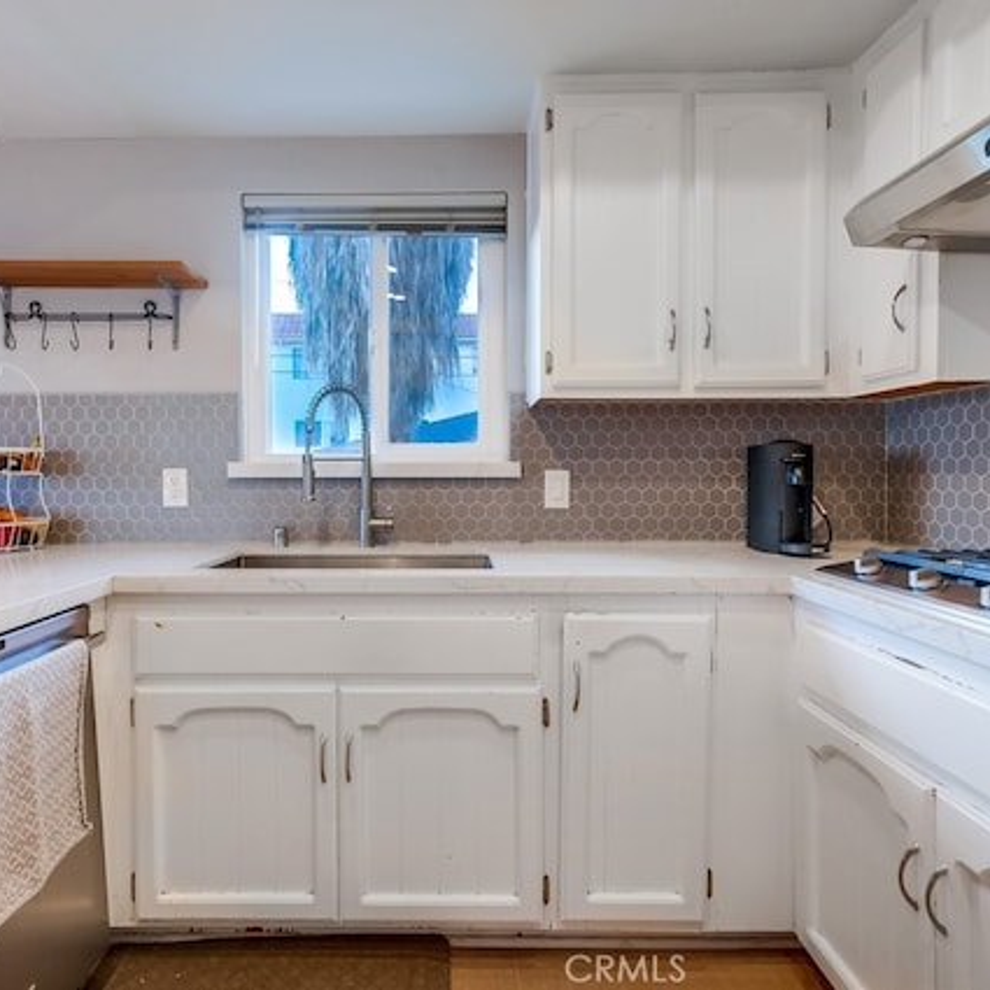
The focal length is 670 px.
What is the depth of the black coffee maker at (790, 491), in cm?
175.0
